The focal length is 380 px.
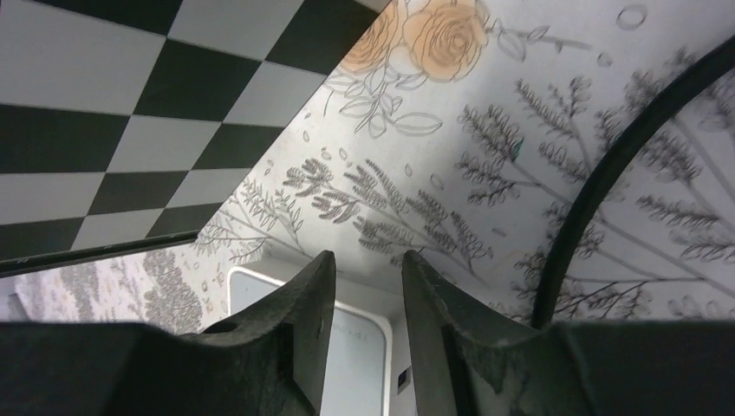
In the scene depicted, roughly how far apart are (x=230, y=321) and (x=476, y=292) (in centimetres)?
9.0

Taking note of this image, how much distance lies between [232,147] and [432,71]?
101 millimetres

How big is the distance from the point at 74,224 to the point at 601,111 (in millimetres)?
217

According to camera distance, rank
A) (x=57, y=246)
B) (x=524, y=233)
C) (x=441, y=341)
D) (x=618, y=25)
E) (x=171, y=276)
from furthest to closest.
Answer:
(x=171, y=276) > (x=57, y=246) > (x=524, y=233) > (x=618, y=25) > (x=441, y=341)

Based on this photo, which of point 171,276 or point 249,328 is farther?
point 171,276

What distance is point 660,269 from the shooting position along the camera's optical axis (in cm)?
10.4

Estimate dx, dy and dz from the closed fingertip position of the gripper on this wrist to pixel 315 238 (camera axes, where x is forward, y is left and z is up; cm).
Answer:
(3.5, 2.7, 0.5)

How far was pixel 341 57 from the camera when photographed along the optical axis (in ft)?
0.527

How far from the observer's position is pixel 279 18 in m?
0.127

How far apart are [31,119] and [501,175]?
15.0 cm

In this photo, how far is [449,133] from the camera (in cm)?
13.7

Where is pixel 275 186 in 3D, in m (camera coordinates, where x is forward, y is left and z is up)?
(0.197, 0.050, 0.013)

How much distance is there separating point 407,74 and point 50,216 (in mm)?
161

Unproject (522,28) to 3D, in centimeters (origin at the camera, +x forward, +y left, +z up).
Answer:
(11.8, -4.8, 5.8)

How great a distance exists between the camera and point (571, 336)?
3.3 centimetres

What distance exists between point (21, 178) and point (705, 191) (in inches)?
8.47

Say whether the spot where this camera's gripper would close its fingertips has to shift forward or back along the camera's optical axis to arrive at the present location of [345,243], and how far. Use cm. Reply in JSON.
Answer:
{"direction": "forward", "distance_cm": 2.3}

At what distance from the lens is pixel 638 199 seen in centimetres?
10.5

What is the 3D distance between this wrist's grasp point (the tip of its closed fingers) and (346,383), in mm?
53

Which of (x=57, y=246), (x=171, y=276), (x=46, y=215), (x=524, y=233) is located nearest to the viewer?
(x=524, y=233)

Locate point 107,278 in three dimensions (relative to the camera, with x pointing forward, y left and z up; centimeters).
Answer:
(36.1, 25.6, -6.5)

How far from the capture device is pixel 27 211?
149mm

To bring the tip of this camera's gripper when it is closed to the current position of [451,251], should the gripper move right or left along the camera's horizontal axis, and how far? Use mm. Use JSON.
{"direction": "right", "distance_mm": 31}

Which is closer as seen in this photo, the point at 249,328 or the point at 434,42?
the point at 249,328

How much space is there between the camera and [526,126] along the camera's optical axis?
0.121 meters

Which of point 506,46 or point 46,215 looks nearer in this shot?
point 506,46

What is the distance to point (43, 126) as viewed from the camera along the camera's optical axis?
11.9 centimetres
